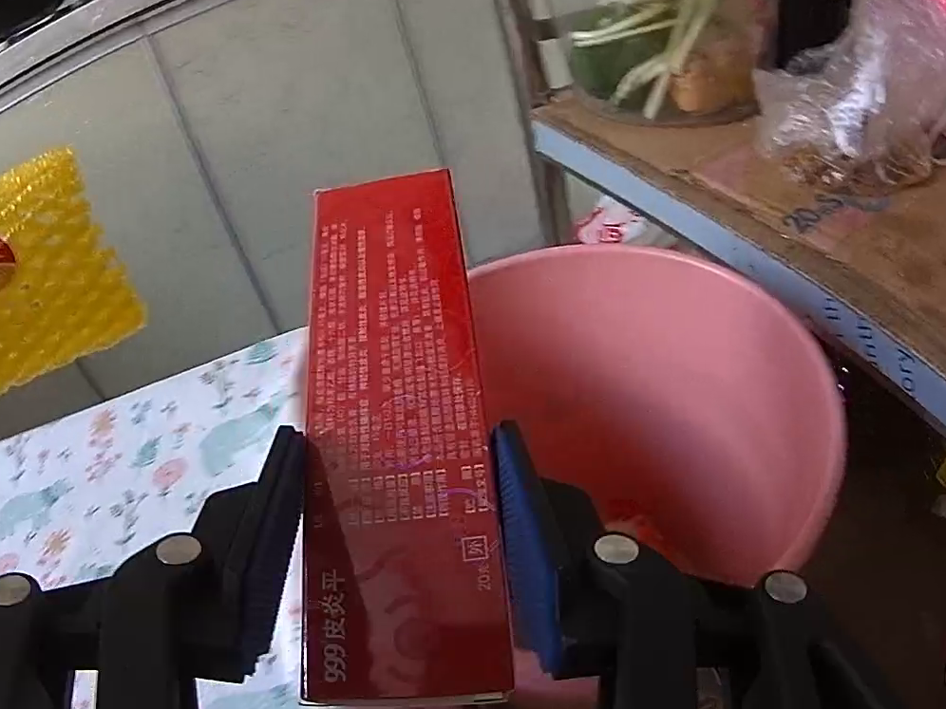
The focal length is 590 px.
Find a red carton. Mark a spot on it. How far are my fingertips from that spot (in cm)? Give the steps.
Where the fingertips would meet: at (401, 451), depth ≈ 12.9 cm
Red carton: at (406, 607), depth ≈ 9.9 cm
Forward = object depth - fingertip depth = 9.9 - 12.9 = -3.0 cm
Right of the fingertips ≈ 0.1 cm
Down from the fingertips ≈ 2.4 cm
Total distance = sqrt(forward^2 + right^2 + down^2) = sqrt((-3.0)^2 + 0.1^2 + 2.4^2) = 3.8 cm
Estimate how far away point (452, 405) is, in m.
0.124
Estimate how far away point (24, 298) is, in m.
0.133
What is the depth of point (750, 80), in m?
0.365
